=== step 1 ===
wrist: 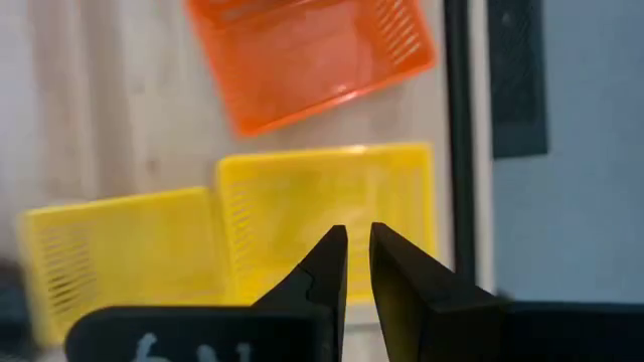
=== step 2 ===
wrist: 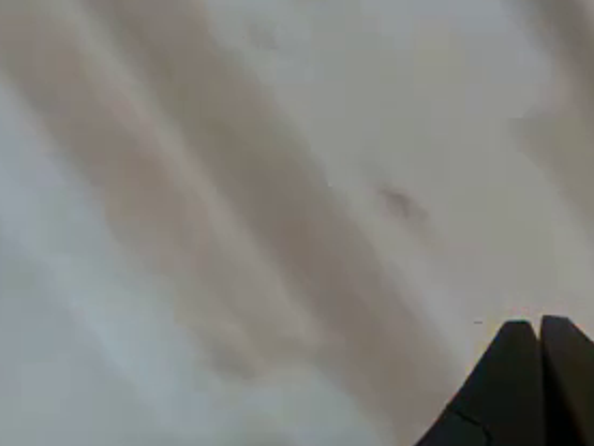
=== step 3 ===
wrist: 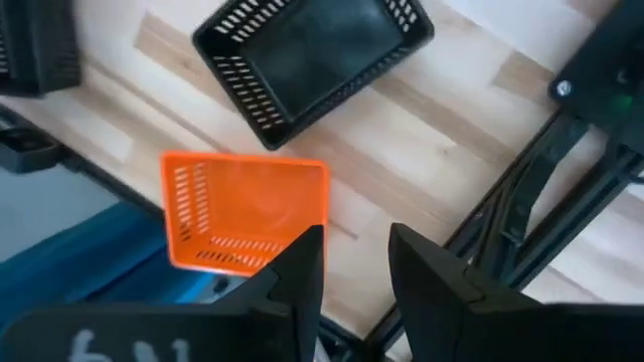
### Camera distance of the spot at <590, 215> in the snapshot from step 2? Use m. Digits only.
0.233

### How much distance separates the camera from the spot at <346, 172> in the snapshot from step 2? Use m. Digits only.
0.262

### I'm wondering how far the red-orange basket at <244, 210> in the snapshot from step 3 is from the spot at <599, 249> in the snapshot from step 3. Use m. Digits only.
0.343

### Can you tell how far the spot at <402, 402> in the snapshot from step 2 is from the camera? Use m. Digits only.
0.278

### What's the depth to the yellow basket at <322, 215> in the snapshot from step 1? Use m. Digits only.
0.314

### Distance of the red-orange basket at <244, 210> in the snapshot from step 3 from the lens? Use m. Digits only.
0.349

